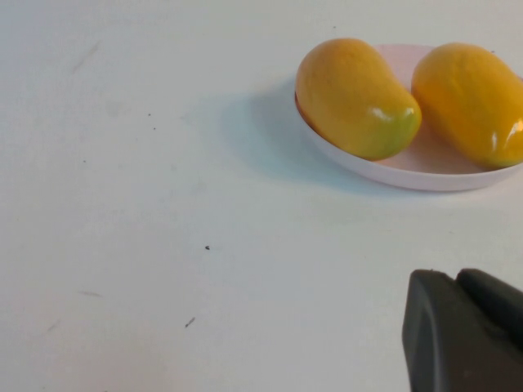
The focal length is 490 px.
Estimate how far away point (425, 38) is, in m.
0.487
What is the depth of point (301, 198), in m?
0.317
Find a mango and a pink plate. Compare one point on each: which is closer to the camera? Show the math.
Mango: at (353, 101), depth ~ 29.9 cm
Pink plate: at (429, 165), depth ~ 33.3 cm
Depths: 29.9 < 33.3
Answer: mango
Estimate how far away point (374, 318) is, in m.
0.250
